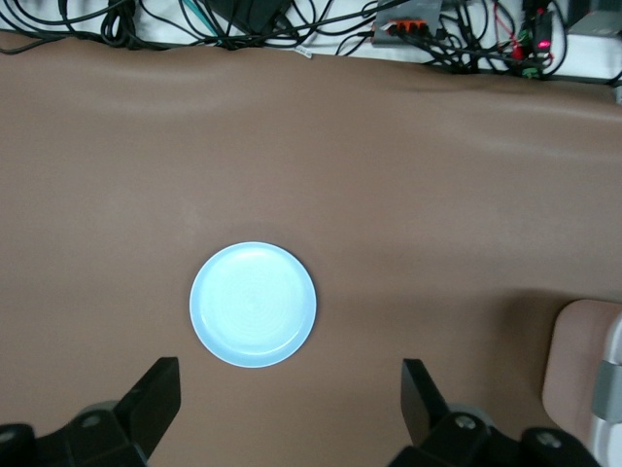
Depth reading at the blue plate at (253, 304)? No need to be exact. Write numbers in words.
Fifty-seven centimetres
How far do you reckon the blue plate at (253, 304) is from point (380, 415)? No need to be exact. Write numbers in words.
Twenty-six centimetres
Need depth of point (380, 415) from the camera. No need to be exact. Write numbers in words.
Fifty-eight centimetres
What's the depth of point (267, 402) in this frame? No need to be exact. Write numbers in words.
Fifty-seven centimetres
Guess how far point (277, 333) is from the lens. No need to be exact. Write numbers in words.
Fifty-seven centimetres
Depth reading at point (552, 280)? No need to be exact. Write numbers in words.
Fifty-eight centimetres
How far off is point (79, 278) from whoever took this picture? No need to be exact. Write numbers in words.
Fifty-seven centimetres
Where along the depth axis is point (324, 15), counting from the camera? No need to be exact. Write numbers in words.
Fifty-eight centimetres
